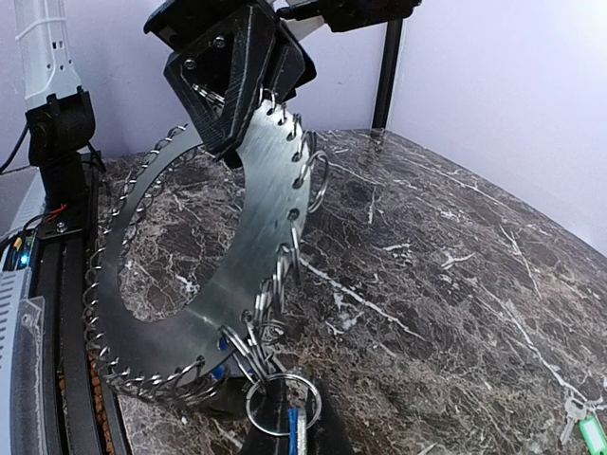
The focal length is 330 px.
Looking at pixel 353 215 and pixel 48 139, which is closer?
pixel 48 139

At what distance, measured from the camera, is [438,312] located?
0.283m

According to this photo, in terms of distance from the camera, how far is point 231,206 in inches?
16.35

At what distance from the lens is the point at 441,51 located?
65.2cm

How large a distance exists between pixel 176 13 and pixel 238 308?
0.159m

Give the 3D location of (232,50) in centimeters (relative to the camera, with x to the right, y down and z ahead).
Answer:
(-3.1, -8.9, 14.5)

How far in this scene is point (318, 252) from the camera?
348 millimetres

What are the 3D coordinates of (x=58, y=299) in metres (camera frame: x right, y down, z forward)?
(-0.223, 0.067, 0.246)

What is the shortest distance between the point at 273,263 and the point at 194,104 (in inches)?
3.73

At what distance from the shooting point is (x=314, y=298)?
11.40 inches

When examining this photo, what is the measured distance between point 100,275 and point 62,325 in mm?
130

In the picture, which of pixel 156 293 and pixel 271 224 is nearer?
pixel 271 224

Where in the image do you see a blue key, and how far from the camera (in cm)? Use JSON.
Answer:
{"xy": [293, 426], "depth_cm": 6.7}

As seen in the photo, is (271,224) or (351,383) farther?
(351,383)

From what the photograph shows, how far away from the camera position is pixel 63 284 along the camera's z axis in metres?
0.261

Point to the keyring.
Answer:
[257, 238]

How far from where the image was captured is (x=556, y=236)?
17.11 inches

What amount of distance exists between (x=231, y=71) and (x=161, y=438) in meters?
0.215

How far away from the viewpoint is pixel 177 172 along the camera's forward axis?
0.490m
